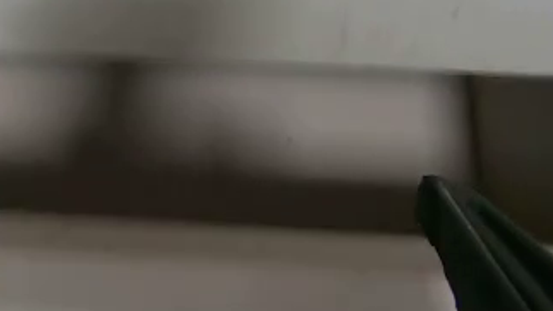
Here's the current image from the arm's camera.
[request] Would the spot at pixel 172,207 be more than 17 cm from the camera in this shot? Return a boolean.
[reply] True
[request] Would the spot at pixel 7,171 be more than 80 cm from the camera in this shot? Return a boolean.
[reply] False
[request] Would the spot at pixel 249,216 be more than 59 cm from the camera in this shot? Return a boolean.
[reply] False
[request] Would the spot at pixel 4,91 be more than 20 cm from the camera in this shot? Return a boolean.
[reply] True
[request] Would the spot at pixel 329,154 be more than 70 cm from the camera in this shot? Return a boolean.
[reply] False
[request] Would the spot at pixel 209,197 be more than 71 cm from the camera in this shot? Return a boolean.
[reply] False
